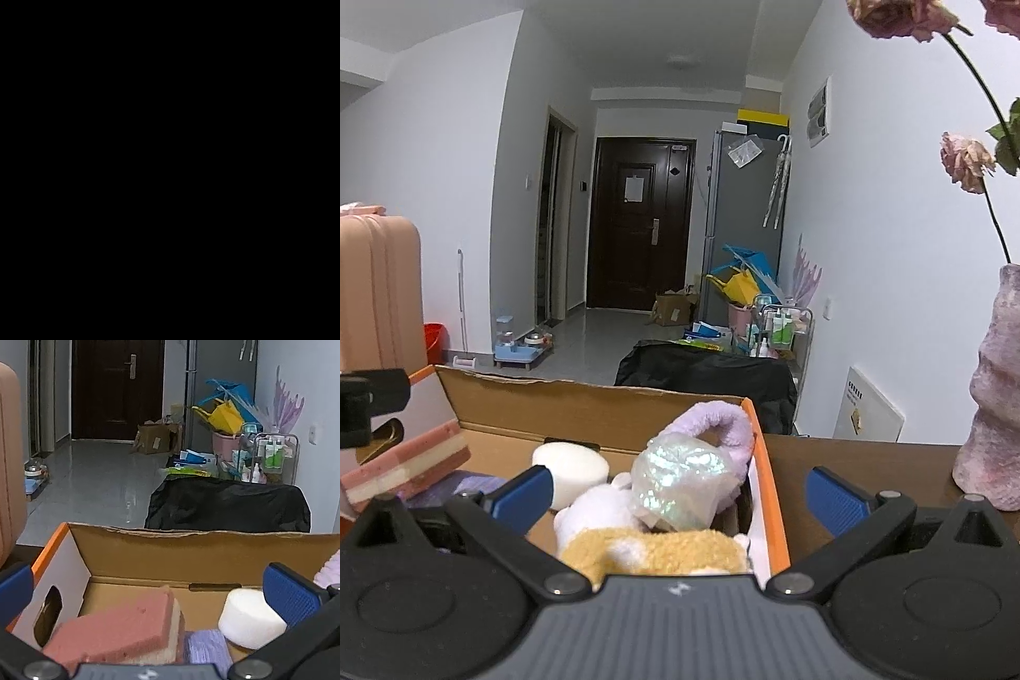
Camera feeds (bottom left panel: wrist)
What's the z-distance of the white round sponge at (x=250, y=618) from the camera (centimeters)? 28.9
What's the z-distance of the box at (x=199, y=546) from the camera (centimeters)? 37.4
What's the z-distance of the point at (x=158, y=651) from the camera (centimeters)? 20.2
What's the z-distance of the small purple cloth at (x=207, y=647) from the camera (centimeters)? 25.6
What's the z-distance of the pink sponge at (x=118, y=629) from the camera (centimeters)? 22.8
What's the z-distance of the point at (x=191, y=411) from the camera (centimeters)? 280.3
